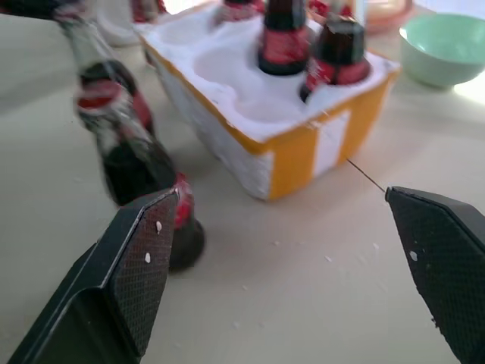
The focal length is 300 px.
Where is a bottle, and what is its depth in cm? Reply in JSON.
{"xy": [139, 168], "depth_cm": 18.0}
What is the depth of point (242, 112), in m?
0.29
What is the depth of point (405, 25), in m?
0.43
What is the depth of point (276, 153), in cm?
24.6
